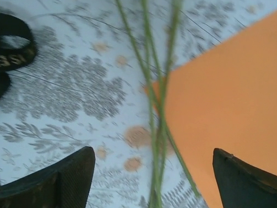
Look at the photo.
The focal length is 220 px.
Find: distance between gripper tips and the ribbon at 1,53. Reply in plain English. roughly 18.9cm
